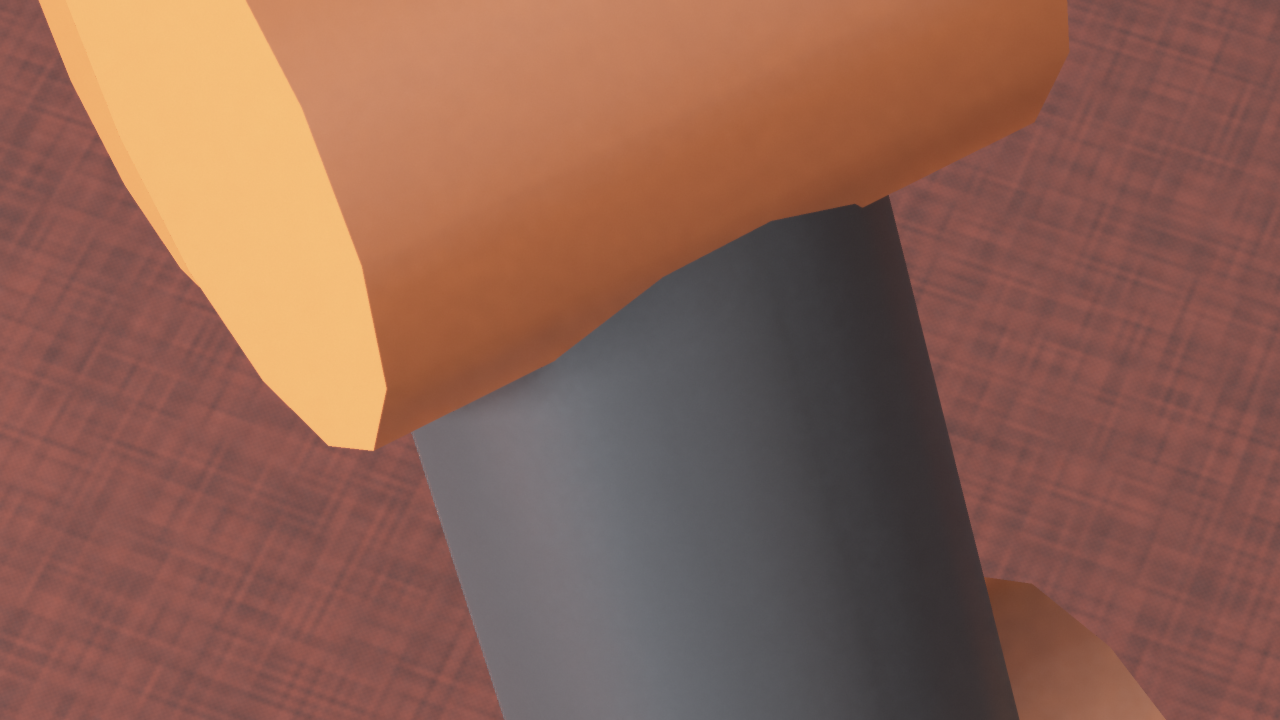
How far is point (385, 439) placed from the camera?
0.526 meters

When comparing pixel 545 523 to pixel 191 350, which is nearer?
pixel 545 523

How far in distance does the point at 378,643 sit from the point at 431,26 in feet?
1.251

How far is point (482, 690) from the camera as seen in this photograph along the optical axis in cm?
85.7

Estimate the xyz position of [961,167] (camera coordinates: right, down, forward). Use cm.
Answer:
(6.8, -4.1, 92.9)

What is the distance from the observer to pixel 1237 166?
93.0cm

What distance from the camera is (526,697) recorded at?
1.890ft

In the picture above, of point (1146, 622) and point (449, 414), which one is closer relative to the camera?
point (449, 414)

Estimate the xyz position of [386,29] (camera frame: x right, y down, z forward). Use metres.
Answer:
(-0.028, -0.037, 0.492)

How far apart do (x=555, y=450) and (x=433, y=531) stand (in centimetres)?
33.6

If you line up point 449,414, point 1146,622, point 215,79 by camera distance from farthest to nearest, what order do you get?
point 1146,622 → point 449,414 → point 215,79

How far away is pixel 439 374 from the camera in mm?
515

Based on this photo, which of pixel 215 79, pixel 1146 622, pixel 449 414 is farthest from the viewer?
pixel 1146 622

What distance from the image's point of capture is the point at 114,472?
884 mm

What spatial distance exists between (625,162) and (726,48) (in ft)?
0.058

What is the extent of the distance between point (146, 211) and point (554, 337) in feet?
0.713

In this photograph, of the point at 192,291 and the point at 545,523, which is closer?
the point at 545,523

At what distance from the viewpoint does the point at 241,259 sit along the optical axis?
54.3 cm

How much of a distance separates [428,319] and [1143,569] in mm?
391

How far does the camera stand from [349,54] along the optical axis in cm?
49.1

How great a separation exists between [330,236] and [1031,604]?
0.159 m

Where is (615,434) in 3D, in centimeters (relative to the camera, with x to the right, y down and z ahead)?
(-0.3, 0.9, 54.0)

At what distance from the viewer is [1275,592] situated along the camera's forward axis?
2.858 ft
